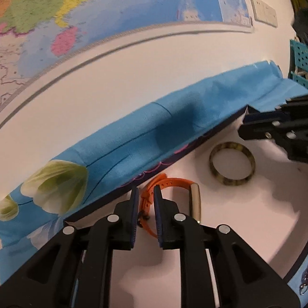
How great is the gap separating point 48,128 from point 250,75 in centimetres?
42.3

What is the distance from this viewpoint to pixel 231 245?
0.180ft

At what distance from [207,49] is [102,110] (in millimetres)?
211

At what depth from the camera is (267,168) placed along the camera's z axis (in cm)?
14.6

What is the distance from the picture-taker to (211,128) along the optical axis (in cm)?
16.9

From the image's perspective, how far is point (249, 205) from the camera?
0.127m

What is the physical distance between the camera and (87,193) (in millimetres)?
211

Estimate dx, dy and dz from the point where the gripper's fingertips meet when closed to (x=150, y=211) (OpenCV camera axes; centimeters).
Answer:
(0.6, 2.8, 1.6)

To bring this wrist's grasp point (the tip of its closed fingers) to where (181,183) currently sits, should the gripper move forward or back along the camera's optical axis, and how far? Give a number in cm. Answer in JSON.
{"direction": "forward", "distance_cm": 2.0}

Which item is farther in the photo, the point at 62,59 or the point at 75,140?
the point at 75,140

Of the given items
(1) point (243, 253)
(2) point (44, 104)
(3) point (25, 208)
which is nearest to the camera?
(1) point (243, 253)

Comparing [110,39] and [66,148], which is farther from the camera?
[66,148]

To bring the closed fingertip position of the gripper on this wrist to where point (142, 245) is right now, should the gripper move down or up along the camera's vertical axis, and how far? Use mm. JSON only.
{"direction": "down", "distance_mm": 58}

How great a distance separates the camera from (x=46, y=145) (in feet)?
0.537

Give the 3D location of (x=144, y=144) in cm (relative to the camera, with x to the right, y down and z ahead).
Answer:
(-1.3, -1.4, 21.3)

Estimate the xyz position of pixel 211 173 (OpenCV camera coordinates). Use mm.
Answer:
(69, 23, 162)

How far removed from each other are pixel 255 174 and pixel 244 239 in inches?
3.09

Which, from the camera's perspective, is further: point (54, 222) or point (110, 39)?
point (54, 222)

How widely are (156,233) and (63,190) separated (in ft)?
0.517

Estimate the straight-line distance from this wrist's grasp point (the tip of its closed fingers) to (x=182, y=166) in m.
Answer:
0.060

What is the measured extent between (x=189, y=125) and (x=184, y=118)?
0.020 meters

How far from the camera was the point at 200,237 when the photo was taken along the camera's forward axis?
0.062 meters

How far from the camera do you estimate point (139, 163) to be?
0.737 ft

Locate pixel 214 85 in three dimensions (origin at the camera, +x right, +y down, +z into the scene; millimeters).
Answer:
(112, -124, 230)

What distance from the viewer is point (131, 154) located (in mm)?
211

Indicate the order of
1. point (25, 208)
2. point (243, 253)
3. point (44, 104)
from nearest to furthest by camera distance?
point (243, 253) < point (44, 104) < point (25, 208)

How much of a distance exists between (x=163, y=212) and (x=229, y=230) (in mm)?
43
